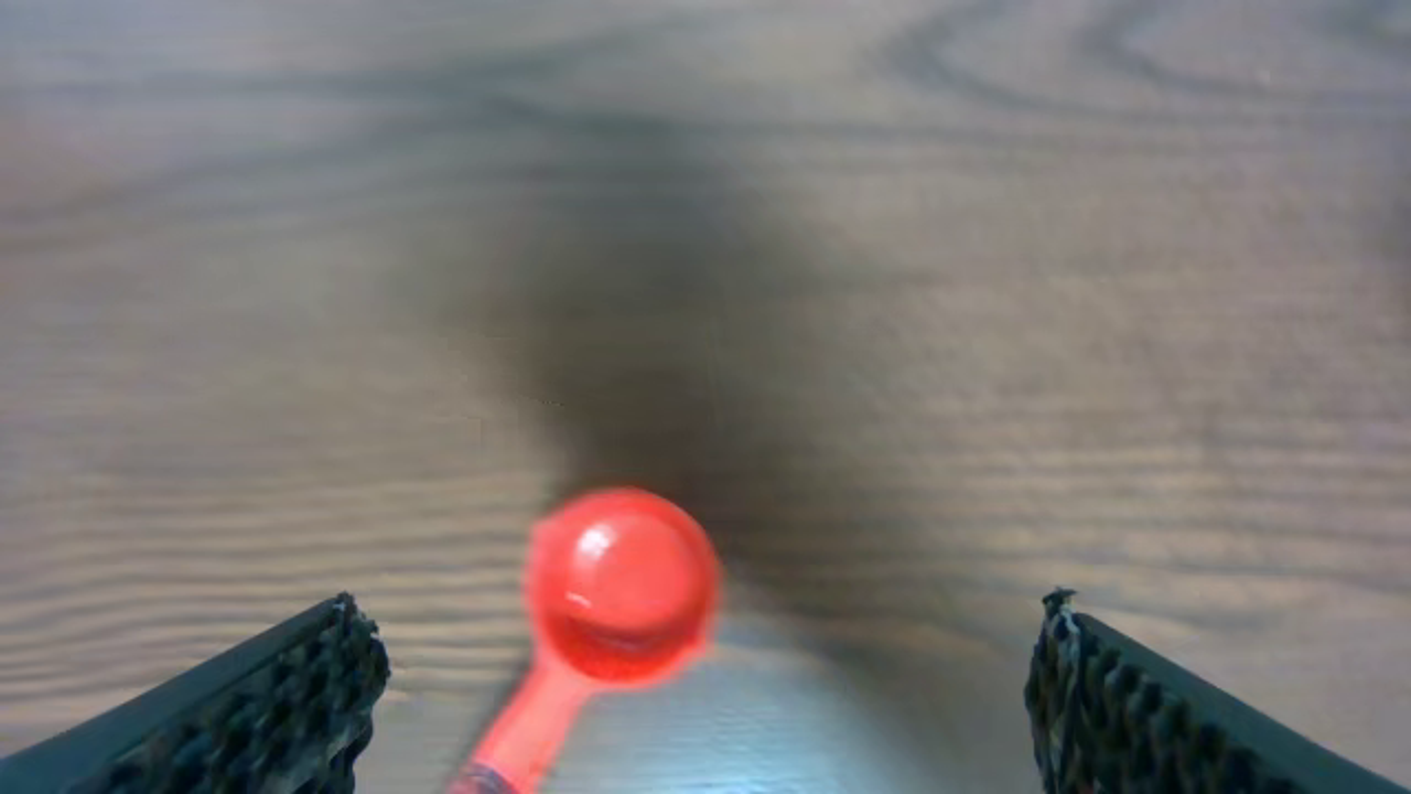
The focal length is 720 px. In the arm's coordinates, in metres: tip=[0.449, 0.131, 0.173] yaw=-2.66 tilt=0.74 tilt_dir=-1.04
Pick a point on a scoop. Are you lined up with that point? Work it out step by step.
Scoop: pixel (625, 570)
Where the gripper would land if lowered straight down: (730, 621)
Gap right in the image ≈ -0.038 m
Gap up in the image ≈ 0.018 m
Image right, in the arm's axes = (cos(yaw), sin(yaw)) = (cos(-2.66), sin(-2.66)) = (-0.886, -0.463)
Image up, in the arm's axes = (-sin(yaw), cos(yaw)) = (0.463, -0.886)
Move = gap right × image right + gap up × image up = -0.038 × (-0.886, -0.463) + 0.018 × (0.463, -0.886) = (0.042, 0.002) m
Target = tip + move = (0.449, 0.131) + (0.042, 0.002) = (0.491, 0.133) m
Length of the move = √(0.042² + 0.002²) = 0.042 m
Lined up (within 0.02 m)? 0.042 ≥ 0.02, so no
